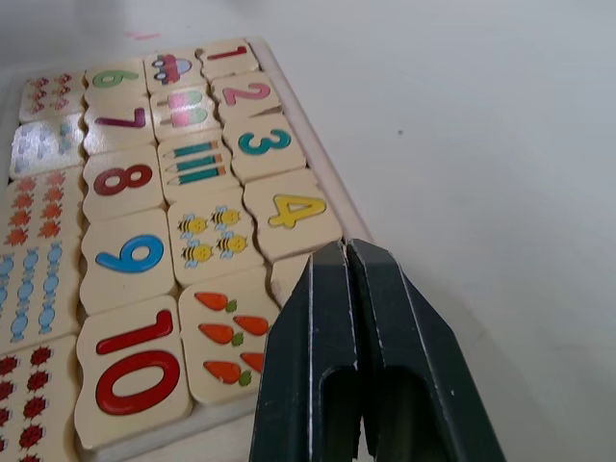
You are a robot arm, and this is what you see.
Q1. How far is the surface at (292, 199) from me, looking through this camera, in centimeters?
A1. 13.6 cm

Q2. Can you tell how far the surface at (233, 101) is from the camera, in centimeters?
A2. 17.1 cm

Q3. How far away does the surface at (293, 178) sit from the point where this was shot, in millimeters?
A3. 142 mm

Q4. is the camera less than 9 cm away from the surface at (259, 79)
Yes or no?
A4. no

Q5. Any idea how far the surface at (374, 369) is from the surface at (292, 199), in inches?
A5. 3.3 in

